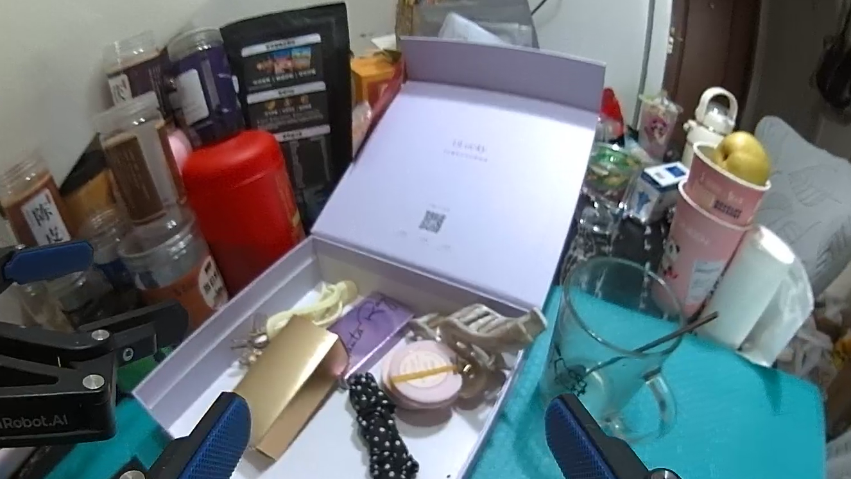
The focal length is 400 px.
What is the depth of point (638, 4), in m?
0.60
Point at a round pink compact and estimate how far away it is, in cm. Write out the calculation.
Pixel: (436, 384)
Opposite edges: (388, 390), (455, 362)
Apparent span = √((455 − 388)² + (390 − 362)²) = 73 px
True span ≈ 5.2 cm
Depth = focal length × true span ÷ apparent span = 400 × 5.2 ÷ 73 = 28.5 cm
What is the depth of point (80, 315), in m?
0.29
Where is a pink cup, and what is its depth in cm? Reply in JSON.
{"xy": [732, 199], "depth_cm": 23.9}
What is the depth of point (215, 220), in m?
0.33
